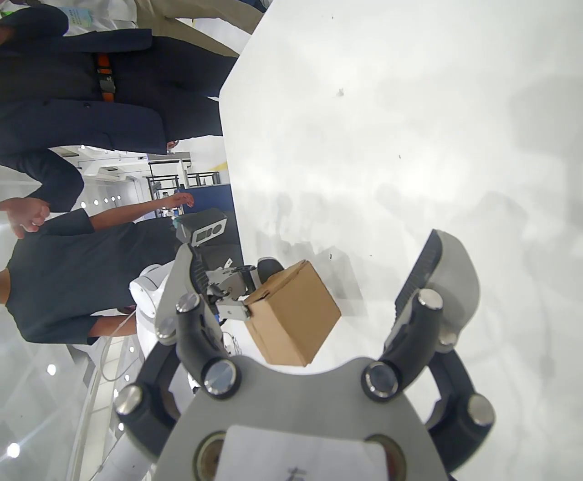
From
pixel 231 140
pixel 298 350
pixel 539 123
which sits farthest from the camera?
pixel 231 140

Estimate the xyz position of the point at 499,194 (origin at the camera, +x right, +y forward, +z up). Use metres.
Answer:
(0.133, 0.144, 0.023)

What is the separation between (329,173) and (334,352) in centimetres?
29.0

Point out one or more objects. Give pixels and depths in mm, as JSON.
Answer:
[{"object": "carton", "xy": [293, 319], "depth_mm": 238}]

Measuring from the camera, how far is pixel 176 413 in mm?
65

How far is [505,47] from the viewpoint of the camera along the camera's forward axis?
123mm

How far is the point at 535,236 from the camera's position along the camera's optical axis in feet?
0.431

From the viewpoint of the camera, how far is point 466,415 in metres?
0.057

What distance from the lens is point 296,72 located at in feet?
0.979

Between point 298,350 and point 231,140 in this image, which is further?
point 231,140

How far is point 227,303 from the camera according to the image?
0.270m

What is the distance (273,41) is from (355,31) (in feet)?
0.602

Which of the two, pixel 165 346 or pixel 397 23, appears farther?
pixel 397 23

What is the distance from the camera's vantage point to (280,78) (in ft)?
1.093

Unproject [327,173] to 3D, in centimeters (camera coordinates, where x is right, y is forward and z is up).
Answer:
(3.7, 28.6, 7.2)

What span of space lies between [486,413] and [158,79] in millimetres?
985

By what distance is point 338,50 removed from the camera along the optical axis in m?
0.231

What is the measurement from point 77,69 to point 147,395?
94.8 cm
